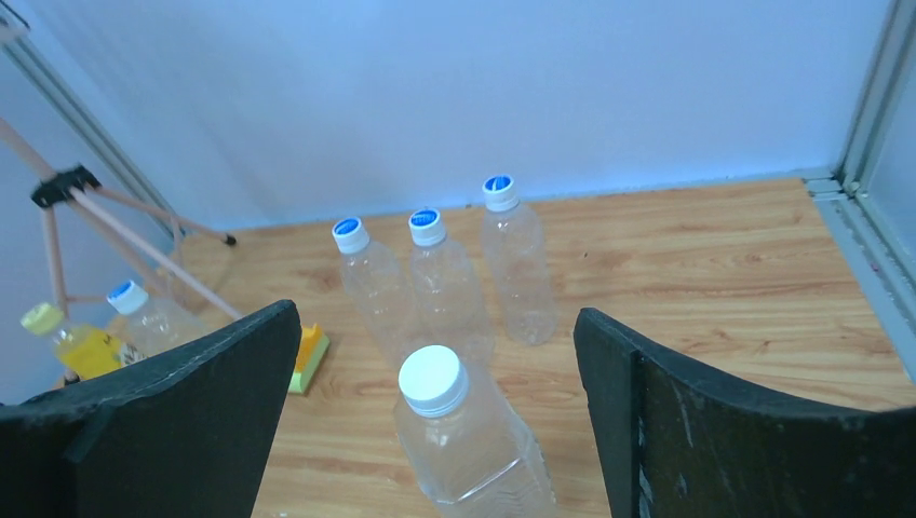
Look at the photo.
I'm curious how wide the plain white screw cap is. 1.5 inches.
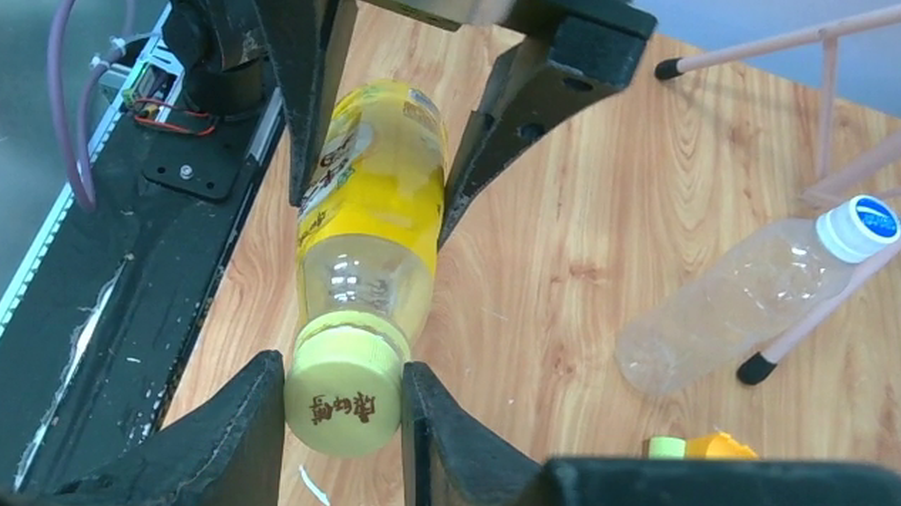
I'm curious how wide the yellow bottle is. 1.7 inches.
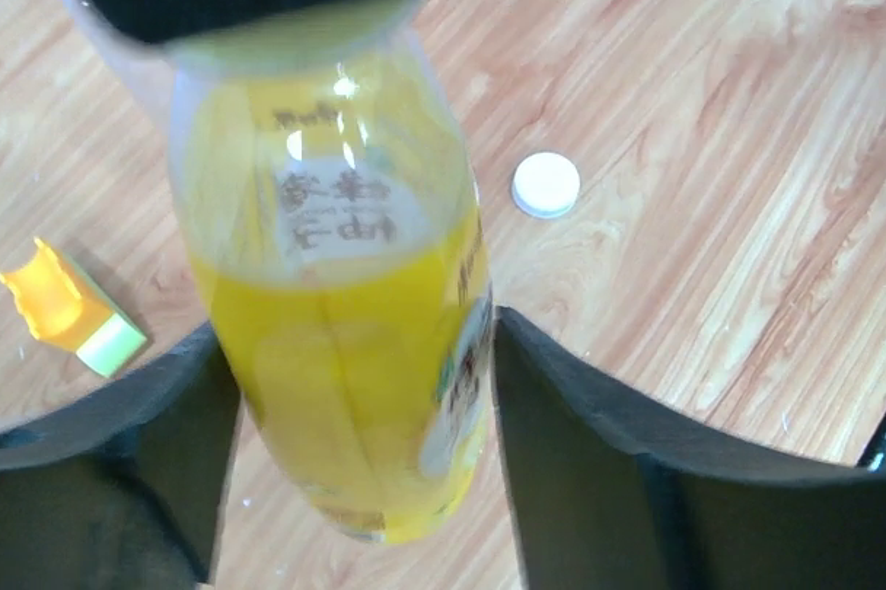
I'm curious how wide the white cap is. 1.6 inches.
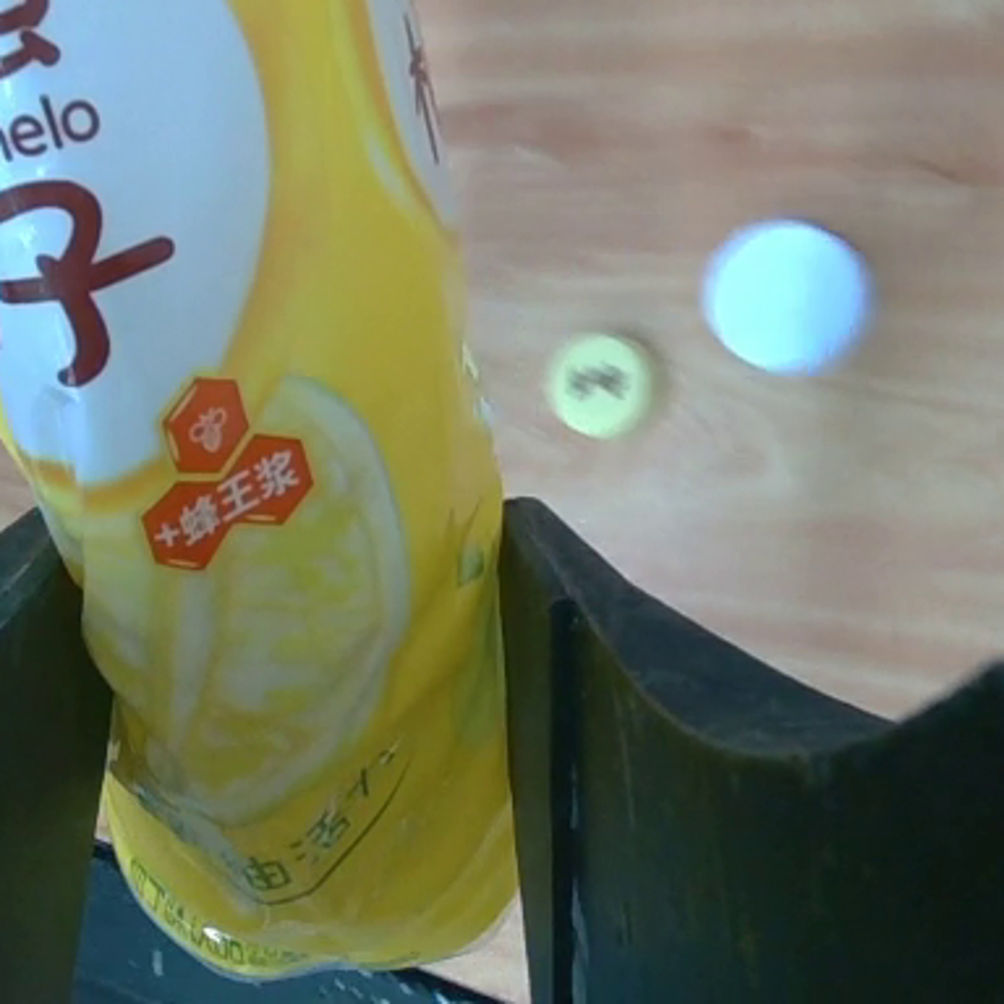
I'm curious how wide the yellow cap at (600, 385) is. 1.3 inches.
